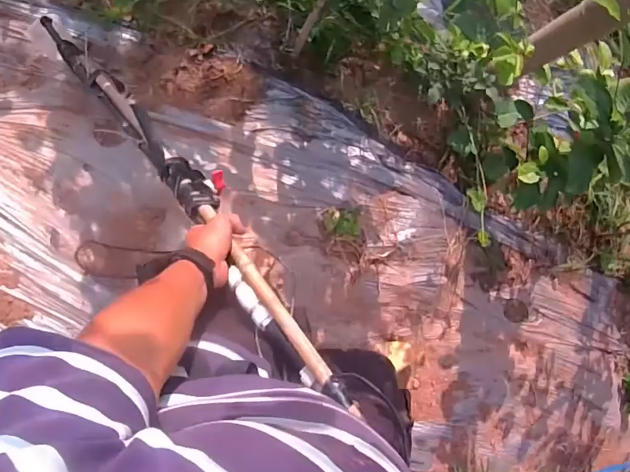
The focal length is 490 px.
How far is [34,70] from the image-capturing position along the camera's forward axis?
121.6cm

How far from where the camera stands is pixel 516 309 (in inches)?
57.37

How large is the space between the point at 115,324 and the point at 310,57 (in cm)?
111.5

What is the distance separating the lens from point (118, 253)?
1.20 m

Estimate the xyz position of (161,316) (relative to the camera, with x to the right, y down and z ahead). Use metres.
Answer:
(-0.139, 0.074, 0.423)

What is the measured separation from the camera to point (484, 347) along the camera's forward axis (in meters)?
1.44

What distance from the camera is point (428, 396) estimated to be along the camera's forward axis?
56.15 inches

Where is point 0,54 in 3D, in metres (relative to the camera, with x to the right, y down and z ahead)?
(-0.933, -0.593, 1.195)

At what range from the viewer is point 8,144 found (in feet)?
3.83

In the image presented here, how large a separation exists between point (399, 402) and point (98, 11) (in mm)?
1288

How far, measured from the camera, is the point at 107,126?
1.22 m

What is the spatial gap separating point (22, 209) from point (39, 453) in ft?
3.99

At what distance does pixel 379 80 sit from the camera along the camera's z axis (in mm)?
1415

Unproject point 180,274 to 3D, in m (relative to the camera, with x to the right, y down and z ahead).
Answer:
(-0.149, 0.043, 0.523)

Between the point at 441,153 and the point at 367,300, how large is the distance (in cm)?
49.0

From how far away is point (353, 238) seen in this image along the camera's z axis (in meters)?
1.32
